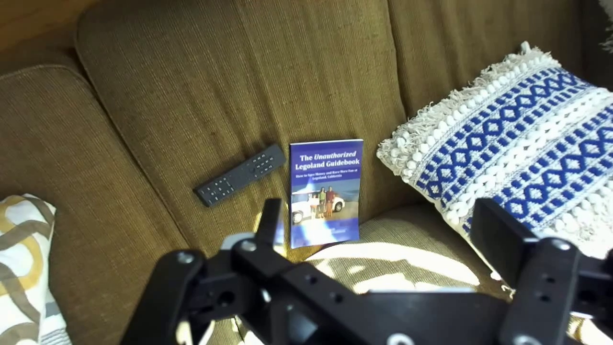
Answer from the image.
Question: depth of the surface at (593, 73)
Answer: around 35.6 in

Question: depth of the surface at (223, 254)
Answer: around 4.6 in

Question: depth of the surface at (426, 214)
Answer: around 30.1 in

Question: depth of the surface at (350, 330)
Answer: around 2.8 in

